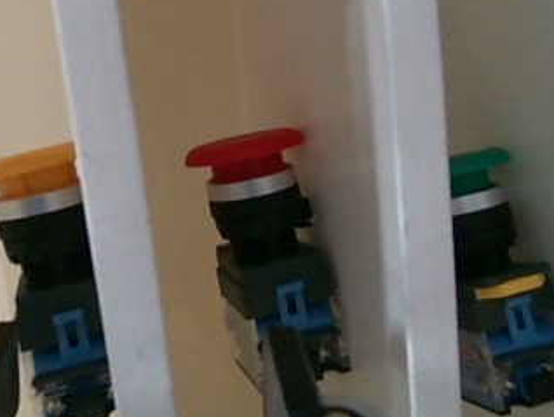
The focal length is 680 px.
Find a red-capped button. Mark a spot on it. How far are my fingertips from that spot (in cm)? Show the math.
Where the fingertips would meet: pixel (137, 380), depth ≈ 16.4 cm
Red-capped button: pixel (246, 156), depth ≈ 20.8 cm
Ahead = object depth − fingertip depth = 20.8 − 16.4 = 4.4 cm
Right of the fingertips ≈ 3.1 cm
Down from the fingertips ≈ -5.3 cm
Distance = √(ahead² + right² + down²) = √(4.4² + 3.1² + (-5.3)²) = 7.6 cm
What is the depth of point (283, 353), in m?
0.14
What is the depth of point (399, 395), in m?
0.16
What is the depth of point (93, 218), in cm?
12.5
